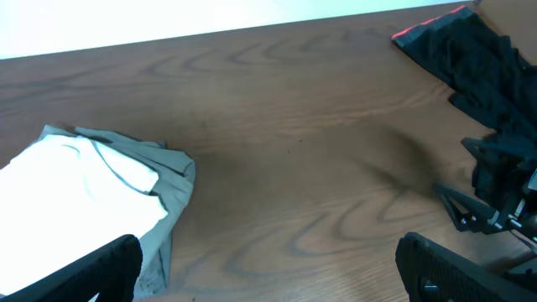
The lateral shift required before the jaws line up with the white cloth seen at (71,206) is 27.9 cm left.
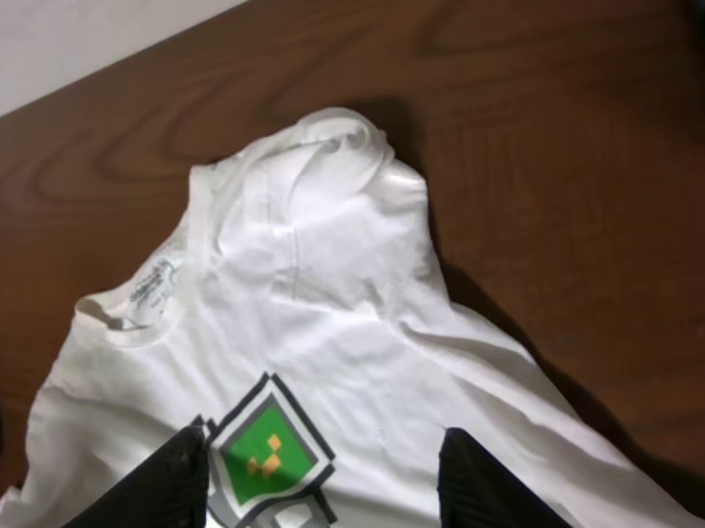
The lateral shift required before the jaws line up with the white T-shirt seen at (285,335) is 2.9 cm left.
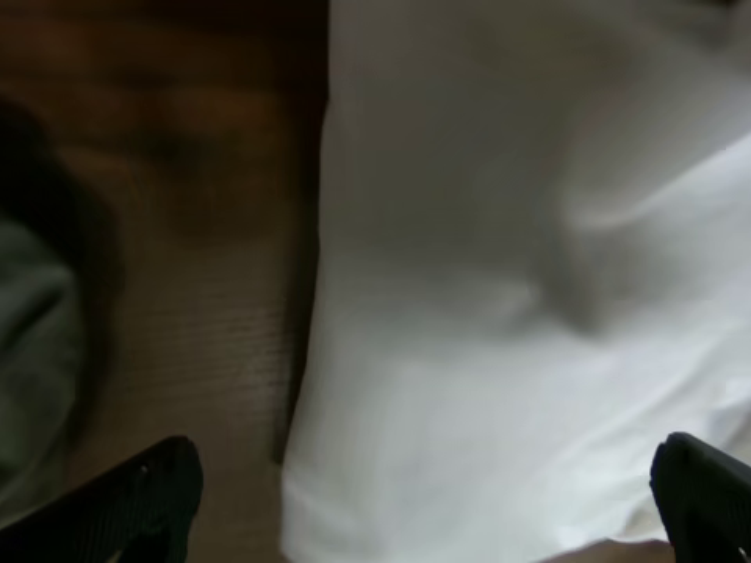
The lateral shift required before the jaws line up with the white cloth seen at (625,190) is 6.4 cm right.
